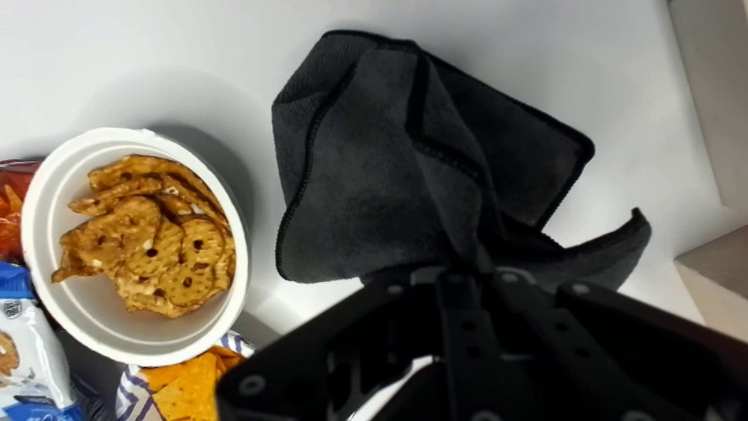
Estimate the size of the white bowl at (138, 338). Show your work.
Real size ≈ 15.4 cm
Edges: (135, 130), (135, 363)
Size in pixels = 363 - 130 = 233 px
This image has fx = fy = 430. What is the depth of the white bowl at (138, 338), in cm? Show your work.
Depth = focal length × real size / size in pixels = 430 × 15.4 / 233 = 28.4 cm
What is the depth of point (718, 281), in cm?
24.3
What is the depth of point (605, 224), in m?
0.286
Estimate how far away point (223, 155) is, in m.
0.318
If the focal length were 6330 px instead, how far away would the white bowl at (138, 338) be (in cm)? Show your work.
Depth = focal length × real size / size in pixels = 6330 × 15.4 / 233 = 418.4 cm
